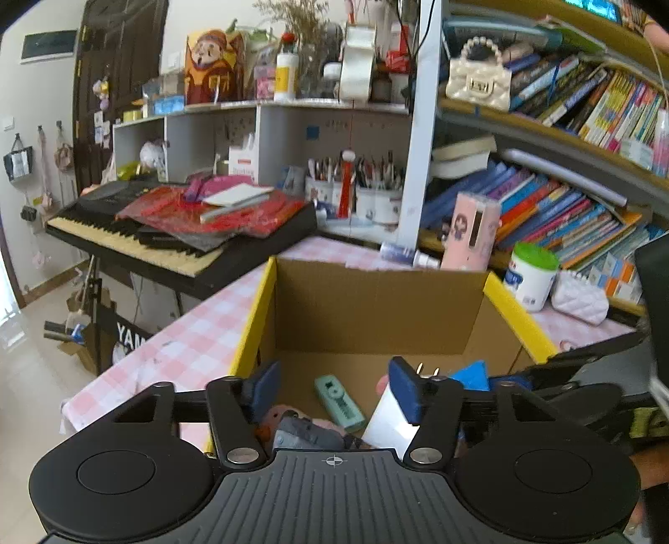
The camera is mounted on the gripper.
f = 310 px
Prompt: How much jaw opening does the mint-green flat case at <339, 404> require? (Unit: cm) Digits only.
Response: 3

